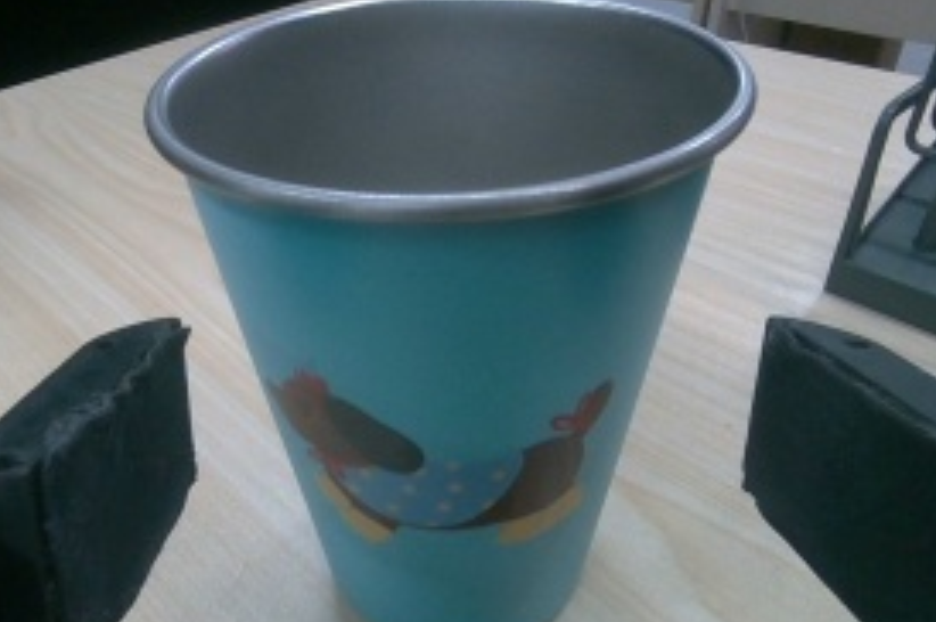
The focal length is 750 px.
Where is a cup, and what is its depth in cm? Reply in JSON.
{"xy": [449, 360], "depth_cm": 9.7}
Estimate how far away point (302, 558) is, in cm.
17.7
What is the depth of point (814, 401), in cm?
7.8
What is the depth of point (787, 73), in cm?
40.1
